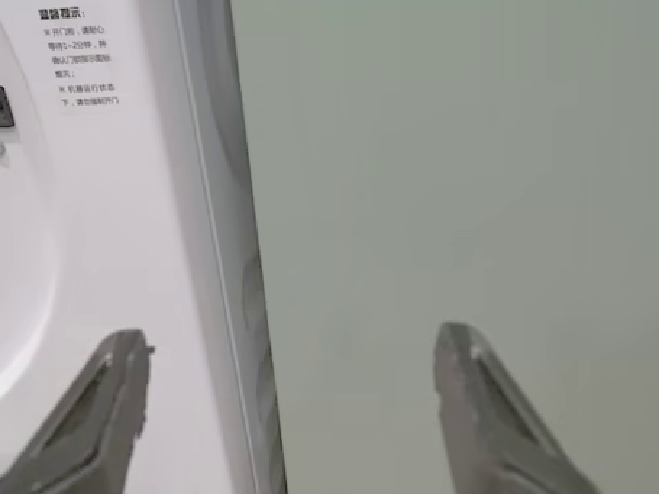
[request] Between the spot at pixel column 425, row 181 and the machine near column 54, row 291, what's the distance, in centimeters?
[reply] Around 22.1 cm.
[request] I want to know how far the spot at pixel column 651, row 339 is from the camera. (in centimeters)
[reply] Around 40.7 cm.
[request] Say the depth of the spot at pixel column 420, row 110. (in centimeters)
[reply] Around 33.6 cm.
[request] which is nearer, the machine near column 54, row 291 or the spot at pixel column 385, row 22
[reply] The spot at pixel column 385, row 22.
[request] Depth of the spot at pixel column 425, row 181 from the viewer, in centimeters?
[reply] Around 35.7 cm.
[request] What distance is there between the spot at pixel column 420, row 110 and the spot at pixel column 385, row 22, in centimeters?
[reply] Around 4.5 cm.
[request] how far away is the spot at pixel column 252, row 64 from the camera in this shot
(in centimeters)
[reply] Around 32.7 cm.
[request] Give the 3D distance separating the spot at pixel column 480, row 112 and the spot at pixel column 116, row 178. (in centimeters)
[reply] Around 18.3 cm.
